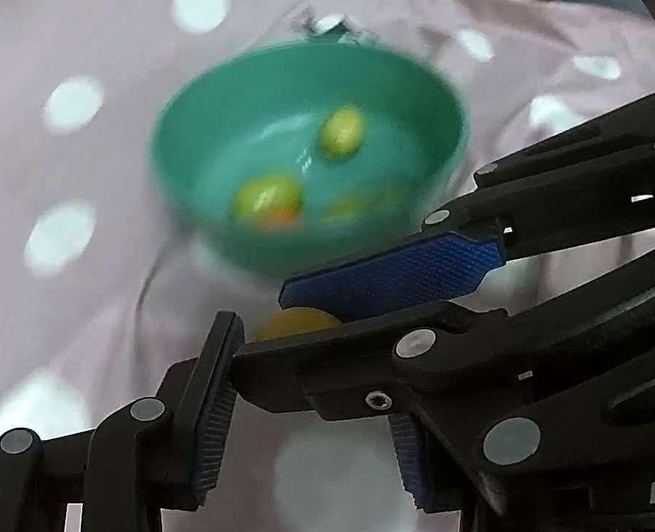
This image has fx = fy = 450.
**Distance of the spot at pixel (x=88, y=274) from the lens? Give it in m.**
0.299 meters from the camera.

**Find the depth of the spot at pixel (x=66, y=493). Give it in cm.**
6.6 centimeters or so.

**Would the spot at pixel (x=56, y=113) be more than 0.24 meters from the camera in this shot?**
Yes

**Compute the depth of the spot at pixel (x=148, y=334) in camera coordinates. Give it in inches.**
Roughly 9.4 inches from the viewpoint.

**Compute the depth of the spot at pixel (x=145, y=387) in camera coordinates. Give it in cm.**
The camera is 22.9 centimeters from the spot at pixel (x=145, y=387).

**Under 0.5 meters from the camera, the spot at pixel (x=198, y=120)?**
Yes

